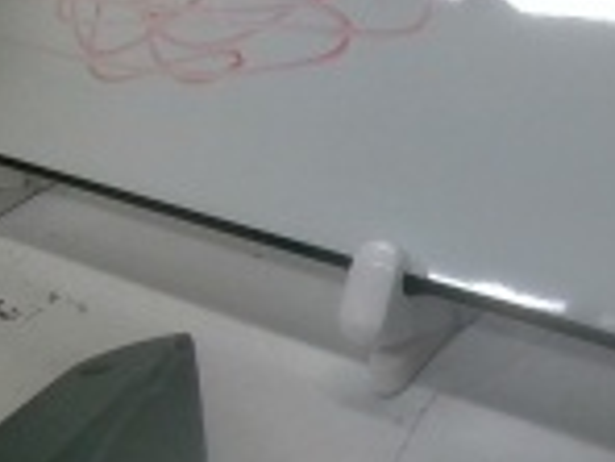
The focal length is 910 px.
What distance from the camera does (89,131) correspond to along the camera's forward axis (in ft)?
0.885

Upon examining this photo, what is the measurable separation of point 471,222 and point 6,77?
6.46 inches

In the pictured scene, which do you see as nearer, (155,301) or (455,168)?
(455,168)

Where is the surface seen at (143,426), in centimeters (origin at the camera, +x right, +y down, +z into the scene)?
(-1.4, 1.7, 8.4)

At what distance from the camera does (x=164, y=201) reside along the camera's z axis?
24.9cm

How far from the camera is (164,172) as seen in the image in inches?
9.84

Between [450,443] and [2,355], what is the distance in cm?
12.9

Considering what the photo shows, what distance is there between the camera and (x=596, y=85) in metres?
0.175

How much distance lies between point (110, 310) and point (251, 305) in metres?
0.041

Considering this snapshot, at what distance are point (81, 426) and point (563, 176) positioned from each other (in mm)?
124

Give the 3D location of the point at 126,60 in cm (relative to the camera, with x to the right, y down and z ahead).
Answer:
(-4.5, -4.5, 26.2)

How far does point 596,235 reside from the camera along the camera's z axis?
0.565ft

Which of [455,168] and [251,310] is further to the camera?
[251,310]

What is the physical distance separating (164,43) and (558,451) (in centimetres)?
14.7

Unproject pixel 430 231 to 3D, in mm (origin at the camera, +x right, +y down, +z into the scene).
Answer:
(27, 0, 197)

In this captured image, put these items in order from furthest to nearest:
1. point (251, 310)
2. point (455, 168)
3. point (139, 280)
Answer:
point (139, 280)
point (251, 310)
point (455, 168)

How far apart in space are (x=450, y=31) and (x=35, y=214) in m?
0.172

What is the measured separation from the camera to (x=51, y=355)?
25.6cm

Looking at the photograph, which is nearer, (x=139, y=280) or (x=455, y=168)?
(x=455, y=168)

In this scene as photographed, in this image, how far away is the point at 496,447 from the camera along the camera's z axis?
0.189 m

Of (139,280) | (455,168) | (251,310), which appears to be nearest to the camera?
(455,168)

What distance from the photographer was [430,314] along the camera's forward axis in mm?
210

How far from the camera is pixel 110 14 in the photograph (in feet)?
0.879
